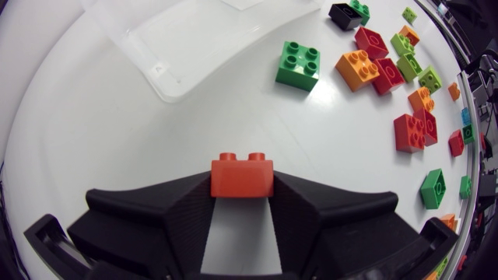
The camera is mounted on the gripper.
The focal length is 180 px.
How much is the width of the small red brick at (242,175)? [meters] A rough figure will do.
0.02 m
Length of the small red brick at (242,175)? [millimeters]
31 mm
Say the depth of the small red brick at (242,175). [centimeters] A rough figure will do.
8 cm
